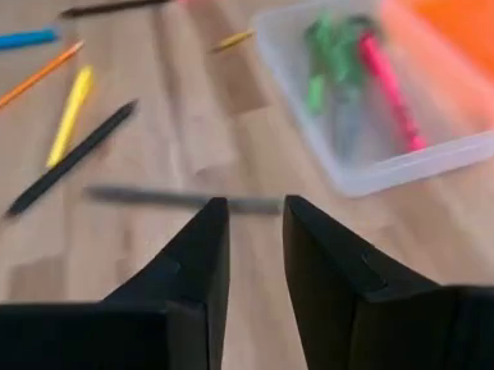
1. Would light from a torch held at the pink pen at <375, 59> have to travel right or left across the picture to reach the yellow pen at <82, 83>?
left
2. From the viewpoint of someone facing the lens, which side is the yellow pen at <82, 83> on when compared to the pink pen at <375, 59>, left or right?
right
